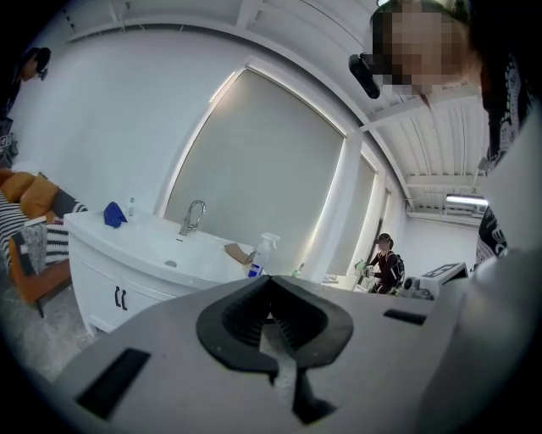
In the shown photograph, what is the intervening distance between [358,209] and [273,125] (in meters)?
1.788

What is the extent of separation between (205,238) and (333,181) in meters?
1.605

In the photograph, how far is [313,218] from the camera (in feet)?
4.910

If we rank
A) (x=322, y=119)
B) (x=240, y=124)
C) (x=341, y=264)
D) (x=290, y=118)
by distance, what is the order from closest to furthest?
1. (x=240, y=124)
2. (x=290, y=118)
3. (x=322, y=119)
4. (x=341, y=264)

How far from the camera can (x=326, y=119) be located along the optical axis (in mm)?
1407

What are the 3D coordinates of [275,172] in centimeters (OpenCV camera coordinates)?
(6.5, -42.0, 122.7)

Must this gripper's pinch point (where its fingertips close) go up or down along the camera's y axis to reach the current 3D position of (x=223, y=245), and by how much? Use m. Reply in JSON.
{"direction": "down", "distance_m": 0.165}

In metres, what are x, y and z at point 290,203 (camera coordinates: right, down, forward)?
(0.221, -0.127, 1.334)

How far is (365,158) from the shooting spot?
180.8cm

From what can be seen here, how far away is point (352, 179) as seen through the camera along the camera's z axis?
58.95 inches

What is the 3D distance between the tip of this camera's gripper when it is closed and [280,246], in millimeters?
1279

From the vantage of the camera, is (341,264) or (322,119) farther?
(341,264)

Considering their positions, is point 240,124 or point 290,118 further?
point 290,118

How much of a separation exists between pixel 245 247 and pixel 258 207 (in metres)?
0.408

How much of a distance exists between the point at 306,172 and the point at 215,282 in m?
1.356

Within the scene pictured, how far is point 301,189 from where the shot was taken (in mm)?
1375

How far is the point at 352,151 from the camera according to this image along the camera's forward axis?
4.786 feet

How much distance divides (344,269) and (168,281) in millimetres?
2328

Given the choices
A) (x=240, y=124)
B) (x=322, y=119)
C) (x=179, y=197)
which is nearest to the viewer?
(x=179, y=197)

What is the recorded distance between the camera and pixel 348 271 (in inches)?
76.72

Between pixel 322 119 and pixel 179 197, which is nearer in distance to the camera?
pixel 179 197

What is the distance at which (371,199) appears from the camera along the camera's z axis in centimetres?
200.3

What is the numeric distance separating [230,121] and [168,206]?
36.33 inches

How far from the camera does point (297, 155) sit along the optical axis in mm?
1306

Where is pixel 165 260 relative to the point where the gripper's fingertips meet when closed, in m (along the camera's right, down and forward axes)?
(-0.471, 0.151, 0.355)

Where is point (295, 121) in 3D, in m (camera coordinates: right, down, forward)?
(0.295, -1.056, 1.246)

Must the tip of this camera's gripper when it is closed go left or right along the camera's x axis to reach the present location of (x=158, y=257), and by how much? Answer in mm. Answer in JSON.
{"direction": "left", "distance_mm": 500}
